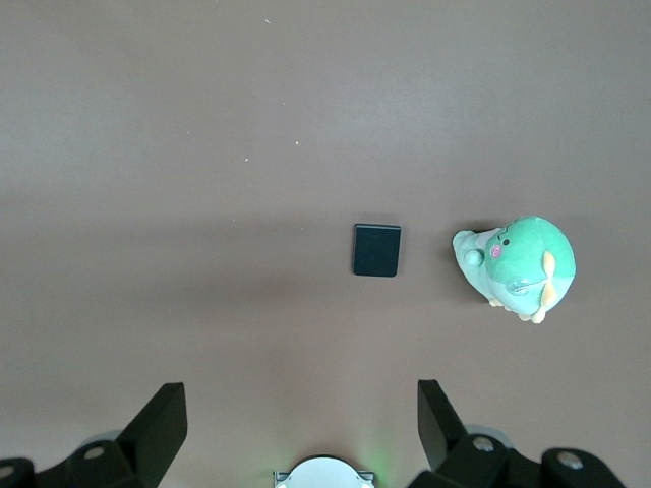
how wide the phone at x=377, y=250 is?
7.3 cm

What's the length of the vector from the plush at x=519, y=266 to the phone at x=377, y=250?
22.3 cm

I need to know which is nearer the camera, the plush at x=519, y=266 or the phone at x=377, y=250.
the plush

